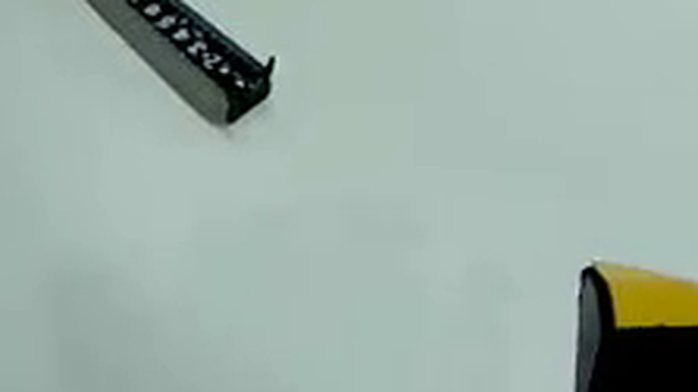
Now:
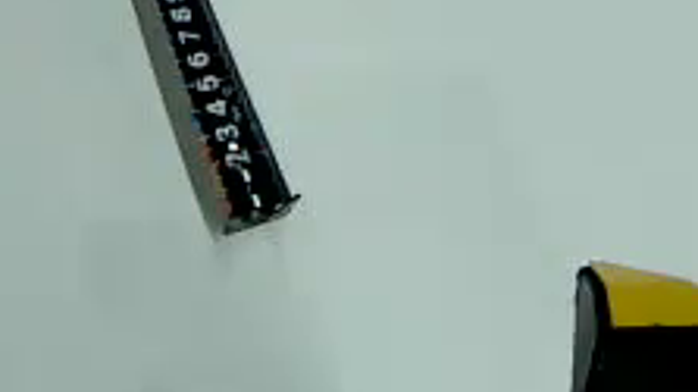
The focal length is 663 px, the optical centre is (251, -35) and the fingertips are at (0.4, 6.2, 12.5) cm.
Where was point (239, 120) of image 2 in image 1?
[201, 37]
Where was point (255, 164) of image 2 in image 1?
[226, 60]
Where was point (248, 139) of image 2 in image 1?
[215, 45]
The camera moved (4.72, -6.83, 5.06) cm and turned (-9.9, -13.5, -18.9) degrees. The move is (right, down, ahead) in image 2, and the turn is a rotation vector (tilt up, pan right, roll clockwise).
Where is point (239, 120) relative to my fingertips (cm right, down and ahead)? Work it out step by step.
Match in image 1: (201, 37)
Lens distortion: small
Corrected for the turn = (201, 37) rotated by (9.9, 13.5, 18.9) degrees = (354, -71)
Shift in y = -71 - 120 = -191 px
Pixels from centre = -71 - (-35) = -36 px
Depth = (focal length * move down - pixels from centre * move ahead) / shift = (663 * (-6.83) - (-36) * 5.06) / (-191) = (-4528.29 - (-182.16)) / (-191) = -4346.13 / (-191) = 22.8 cm
Right of the camera = (x - centre x) * depth / focal length = (239 - 251) * 22.8 / 663 = -0.4 cm
Down from the camera = (y - centre y) * depth / focal length = (120 - (-35)) * 22.8 / 663 = 5.3 cm
From the fingertips = (right, down, depth) - fingertips = (-0.4, 5.3, 22.8) - (0.4, 6.2, 12.5) = (-0.8, -0.9, 10.3) cm
Between the fingers? no
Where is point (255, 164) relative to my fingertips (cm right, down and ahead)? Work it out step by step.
Match in image 1: (226, 60)
Lens distortion: small
Corrected for the turn = (226, 60) rotated by (9.9, 13.5, 18.9) degrees = (370, -41)
Shift in y = -41 - 164 = -205 px
Pixels from centre = -41 - (-35) = -6 px
Depth = (focal length * move down - pixels from centre * move ahead) / shift = (663 * (-6.83) - (-6) * 5.06) / (-205) = (-4528.29 - (-30.36)) / (-205) = -4497.93 / (-205) = 21.9 cm
Right of the camera: about 0.1 cm
Down from the camera: about 6.8 cm
From the fingertips = (right, down, depth) - fingertips = (0.1, 6.8, 21.9) - (0.4, 6.2, 12.5) = (-0.3, 0.6, 9.4) cm
Between the fingers? no
